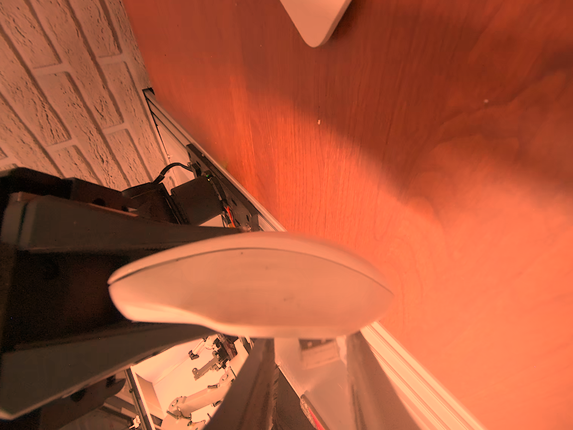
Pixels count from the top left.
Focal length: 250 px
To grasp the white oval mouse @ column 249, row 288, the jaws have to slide left.
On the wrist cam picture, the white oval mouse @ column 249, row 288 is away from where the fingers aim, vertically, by 2.8 cm up.
